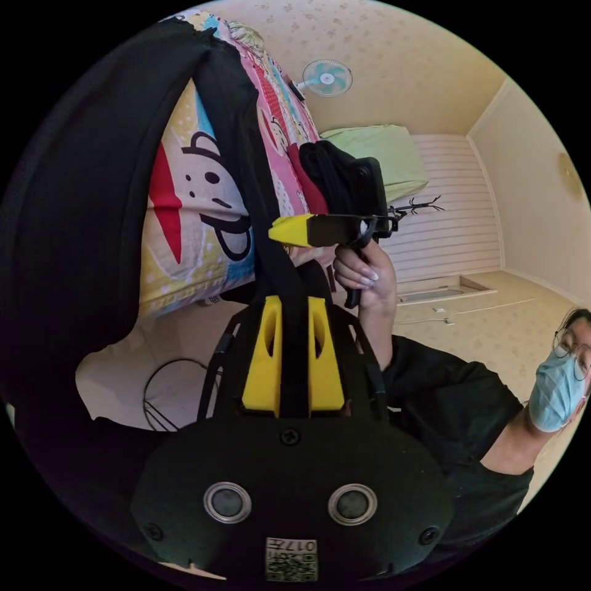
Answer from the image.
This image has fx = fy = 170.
How far away from the viewer does the spot at x=449, y=322 sit?
~102.1cm.
Camera-to-spot at x=219, y=435 range?
~4.3cm.
What's the camera depth reading for the spot at x=438, y=212?
~173.6cm.
For this photo, is the spot at x=386, y=165 or the spot at x=169, y=266 closer to the camera?
The spot at x=169, y=266.
